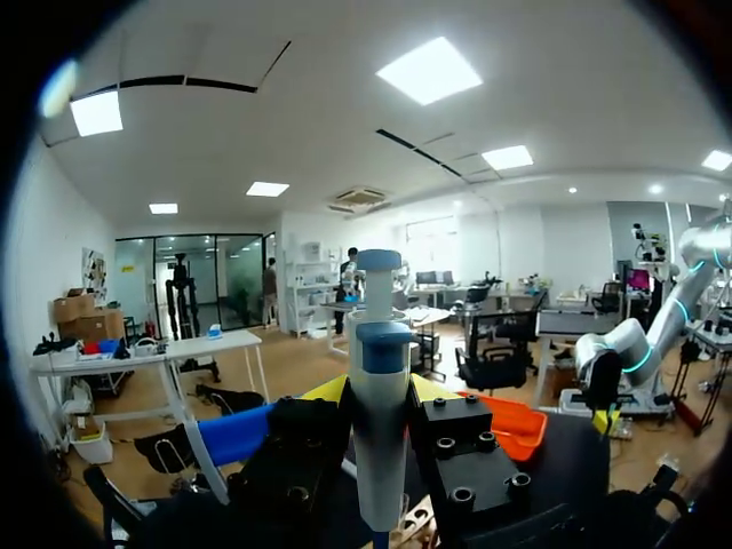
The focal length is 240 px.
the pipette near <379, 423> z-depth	0.09 metres
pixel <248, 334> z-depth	1.82 metres
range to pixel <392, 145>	2.43 metres
